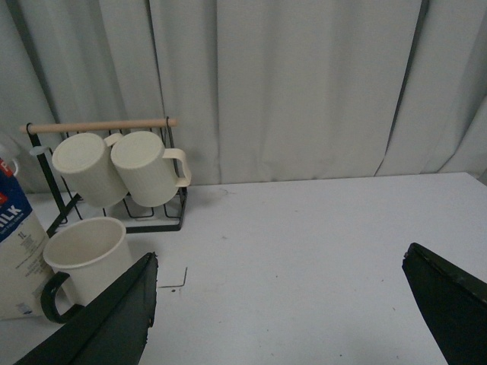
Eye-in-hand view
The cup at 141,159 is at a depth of 42.4 centimetres.
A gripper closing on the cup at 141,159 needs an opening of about 9.6 centimetres.
